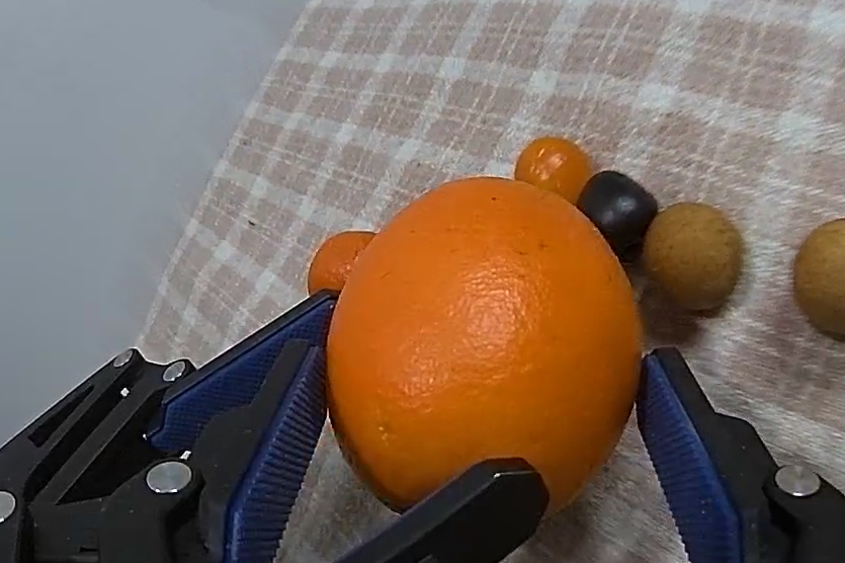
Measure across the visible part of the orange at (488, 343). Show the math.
Real size: about 5.8 cm
Opposite edges: (328, 340), (641, 346)
Size in pixels = sqrt((641 - 328)^2 + (346 - 340)^2) = 313 px
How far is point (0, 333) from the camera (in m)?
0.276
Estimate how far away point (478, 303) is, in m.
0.100
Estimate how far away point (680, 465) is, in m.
0.090
